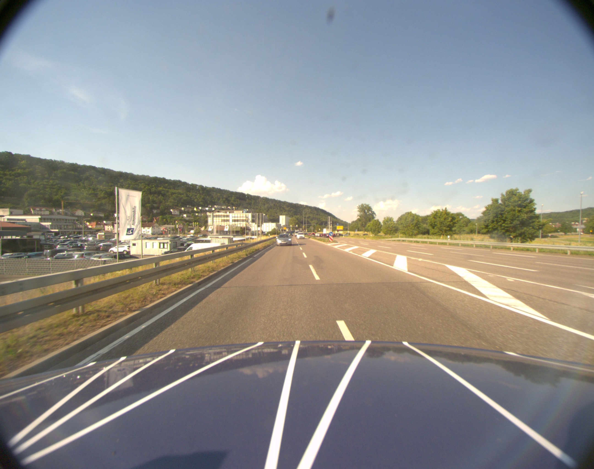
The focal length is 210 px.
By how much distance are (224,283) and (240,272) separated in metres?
1.96

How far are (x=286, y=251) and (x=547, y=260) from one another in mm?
15787

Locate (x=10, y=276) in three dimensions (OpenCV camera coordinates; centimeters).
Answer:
(-2477, 337, 1796)

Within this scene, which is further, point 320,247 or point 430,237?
point 430,237

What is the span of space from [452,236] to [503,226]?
13.9 metres

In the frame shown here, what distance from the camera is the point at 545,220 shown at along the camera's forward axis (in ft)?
101

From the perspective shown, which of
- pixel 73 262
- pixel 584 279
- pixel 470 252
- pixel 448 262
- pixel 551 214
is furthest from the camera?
pixel 551 214

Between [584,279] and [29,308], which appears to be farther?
[584,279]

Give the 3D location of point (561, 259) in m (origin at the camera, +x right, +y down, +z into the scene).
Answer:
(14.18, 1.24, 11.25)

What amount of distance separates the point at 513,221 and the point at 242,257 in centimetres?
4118

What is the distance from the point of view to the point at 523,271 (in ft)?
24.6

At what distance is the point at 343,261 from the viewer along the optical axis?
9.74 meters

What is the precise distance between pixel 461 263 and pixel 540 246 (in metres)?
17.8

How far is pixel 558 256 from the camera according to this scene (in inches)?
516

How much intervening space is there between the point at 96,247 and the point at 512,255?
59.5 m

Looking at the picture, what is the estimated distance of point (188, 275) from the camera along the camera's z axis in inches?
282

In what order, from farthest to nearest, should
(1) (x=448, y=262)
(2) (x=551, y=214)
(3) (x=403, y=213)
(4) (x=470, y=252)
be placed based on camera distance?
(3) (x=403, y=213) → (2) (x=551, y=214) → (4) (x=470, y=252) → (1) (x=448, y=262)

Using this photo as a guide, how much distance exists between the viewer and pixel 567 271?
763cm

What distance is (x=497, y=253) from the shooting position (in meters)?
13.9

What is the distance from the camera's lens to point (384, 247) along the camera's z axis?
1630 cm

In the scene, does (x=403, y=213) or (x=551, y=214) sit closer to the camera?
(x=551, y=214)

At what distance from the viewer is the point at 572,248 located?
16766 millimetres

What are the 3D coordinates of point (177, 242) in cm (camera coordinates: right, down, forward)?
(-2179, 105, 3749)
